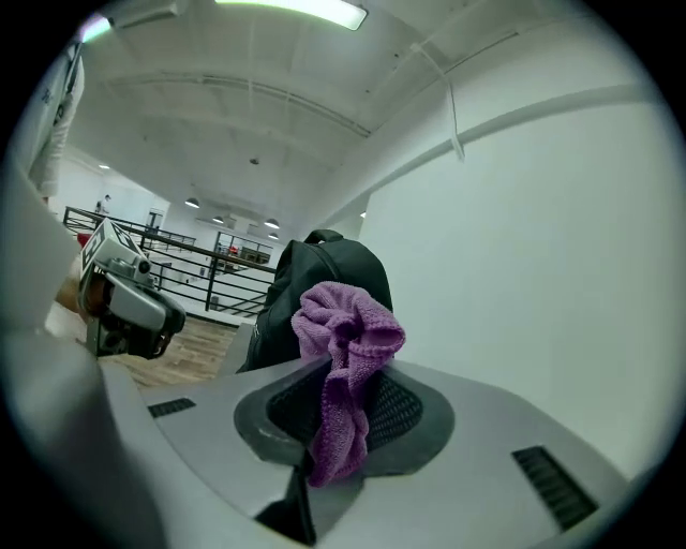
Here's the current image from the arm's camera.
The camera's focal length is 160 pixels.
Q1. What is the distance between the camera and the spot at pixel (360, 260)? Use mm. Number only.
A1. 222

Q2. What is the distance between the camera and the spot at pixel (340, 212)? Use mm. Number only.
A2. 2423

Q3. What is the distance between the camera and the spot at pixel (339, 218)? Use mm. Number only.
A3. 2664

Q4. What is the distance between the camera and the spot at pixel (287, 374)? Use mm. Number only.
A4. 72

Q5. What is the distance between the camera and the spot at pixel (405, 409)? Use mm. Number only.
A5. 63

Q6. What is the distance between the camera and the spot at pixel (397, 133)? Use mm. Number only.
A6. 1295

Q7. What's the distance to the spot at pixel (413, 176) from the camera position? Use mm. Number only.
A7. 1022

